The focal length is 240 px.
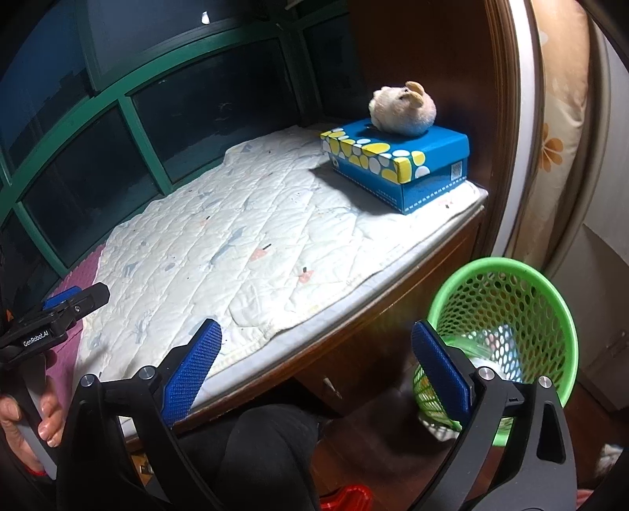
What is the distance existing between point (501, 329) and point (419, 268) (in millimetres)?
259

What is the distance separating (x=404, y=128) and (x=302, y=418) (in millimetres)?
545

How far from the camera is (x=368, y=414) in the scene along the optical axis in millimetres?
615

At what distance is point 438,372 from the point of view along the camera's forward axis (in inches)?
3.05

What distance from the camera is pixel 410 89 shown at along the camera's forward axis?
0.251 meters

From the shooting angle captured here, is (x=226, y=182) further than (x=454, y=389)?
Yes

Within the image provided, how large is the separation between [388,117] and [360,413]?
2.511ft

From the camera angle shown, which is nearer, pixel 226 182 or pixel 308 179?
pixel 308 179

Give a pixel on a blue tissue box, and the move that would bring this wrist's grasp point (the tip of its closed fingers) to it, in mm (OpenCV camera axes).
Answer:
(400,164), offset (100, -144, 137)

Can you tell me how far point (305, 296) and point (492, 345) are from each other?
42.3cm

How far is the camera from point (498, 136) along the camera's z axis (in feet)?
0.850

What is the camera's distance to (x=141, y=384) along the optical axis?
2.18 inches

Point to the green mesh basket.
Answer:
(506, 326)

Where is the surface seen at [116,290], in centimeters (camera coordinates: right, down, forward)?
(-43.7, 8.0, 39.0)

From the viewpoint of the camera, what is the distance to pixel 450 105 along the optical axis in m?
0.296

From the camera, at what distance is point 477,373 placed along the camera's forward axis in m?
0.062

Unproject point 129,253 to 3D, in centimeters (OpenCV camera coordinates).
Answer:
(-48.0, 0.0, 48.8)

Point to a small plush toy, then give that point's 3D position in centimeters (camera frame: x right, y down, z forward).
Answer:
[403, 107], at (11.9, -19.8, 27.0)

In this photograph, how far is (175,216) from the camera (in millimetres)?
550

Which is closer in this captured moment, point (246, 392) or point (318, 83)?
point (246, 392)
